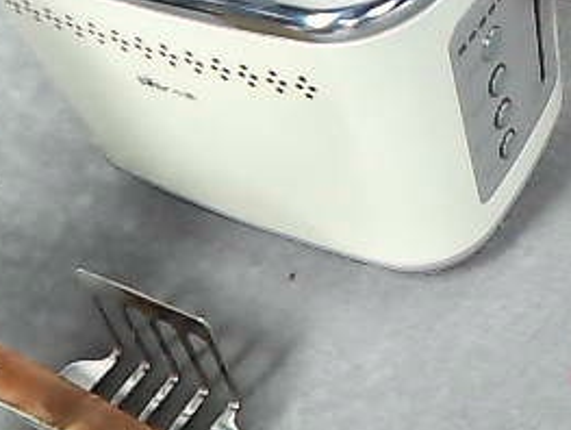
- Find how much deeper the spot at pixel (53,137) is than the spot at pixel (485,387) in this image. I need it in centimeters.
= 17.7
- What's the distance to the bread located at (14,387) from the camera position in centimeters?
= 35.8
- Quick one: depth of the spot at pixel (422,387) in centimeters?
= 45.2
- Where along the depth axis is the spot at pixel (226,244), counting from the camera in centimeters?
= 53.6
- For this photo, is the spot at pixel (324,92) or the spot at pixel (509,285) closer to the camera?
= spot at pixel (324,92)
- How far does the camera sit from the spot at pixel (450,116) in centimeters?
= 39.3
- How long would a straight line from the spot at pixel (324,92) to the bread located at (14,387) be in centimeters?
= 15.7
